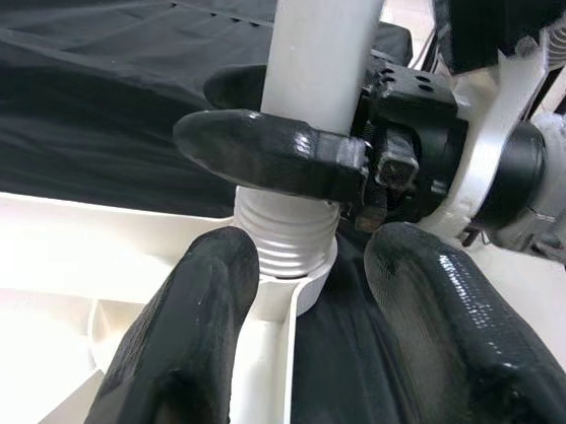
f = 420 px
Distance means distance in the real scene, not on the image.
**Question:** how far between the spot at pixel (x=20, y=401) and the spot at pixel (x=259, y=344)
**Answer:** ~10.1 cm.

**Question:** Depth of the spot at pixel (x=430, y=84) from the viewer?
**Answer:** ~15.4 cm.

**Question:** What depth would a depth sensor at the camera report for the spot at pixel (x=259, y=344)?
**Answer:** ~19.7 cm.

**Question:** Between the spot at pixel (x=201, y=157) and the spot at pixel (x=309, y=222), which is further from where the shot was taken?
**Answer:** The spot at pixel (x=309, y=222).

**Question:** Please determine whether the spot at pixel (x=20, y=401) is closer to the camera than the spot at pixel (x=317, y=3).
**Answer:** No.

**Question:** Depth to the spot at pixel (x=395, y=409), please.
**Answer:** ~18.7 cm.

**Question:** What's the spatial distance between the spot at pixel (x=201, y=157) and the spot at pixel (x=395, y=409)?
**Answer:** ~14.3 cm.

